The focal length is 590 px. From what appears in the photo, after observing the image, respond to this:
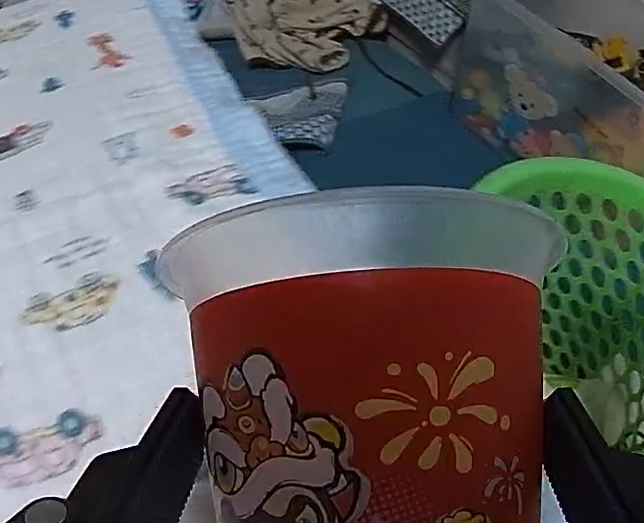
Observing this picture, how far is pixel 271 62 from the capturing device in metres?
0.95

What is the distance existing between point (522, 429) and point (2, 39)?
0.48m

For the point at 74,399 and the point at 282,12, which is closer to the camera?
the point at 74,399

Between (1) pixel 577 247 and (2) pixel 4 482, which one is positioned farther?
(1) pixel 577 247

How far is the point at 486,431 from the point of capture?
90 mm

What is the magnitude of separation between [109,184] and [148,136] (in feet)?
0.16

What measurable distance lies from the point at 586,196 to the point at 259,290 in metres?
0.36

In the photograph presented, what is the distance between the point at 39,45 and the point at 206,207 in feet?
0.75

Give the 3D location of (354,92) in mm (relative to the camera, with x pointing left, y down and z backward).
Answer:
(-50, -274, -936)

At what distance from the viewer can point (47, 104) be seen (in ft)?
1.18

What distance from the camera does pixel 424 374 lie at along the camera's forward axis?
0.292 feet

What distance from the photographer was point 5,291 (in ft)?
0.86

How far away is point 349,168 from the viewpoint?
81.3 cm

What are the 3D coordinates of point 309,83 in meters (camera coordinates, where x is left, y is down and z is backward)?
(0.022, -0.285, -0.921)

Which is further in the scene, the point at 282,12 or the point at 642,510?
the point at 282,12

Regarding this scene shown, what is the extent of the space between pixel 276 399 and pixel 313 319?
0.01m

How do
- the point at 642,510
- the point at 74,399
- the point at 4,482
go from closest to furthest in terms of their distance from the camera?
the point at 642,510
the point at 4,482
the point at 74,399

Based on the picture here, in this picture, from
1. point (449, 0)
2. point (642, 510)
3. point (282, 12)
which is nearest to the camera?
point (642, 510)

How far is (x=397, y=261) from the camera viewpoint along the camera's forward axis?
0.304 ft

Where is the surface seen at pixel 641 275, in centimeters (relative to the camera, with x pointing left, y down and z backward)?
(-24.9, 1.2, -41.6)

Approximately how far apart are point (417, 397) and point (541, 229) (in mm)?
41

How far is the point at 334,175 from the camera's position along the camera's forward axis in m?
0.80

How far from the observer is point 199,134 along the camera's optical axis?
0.36m
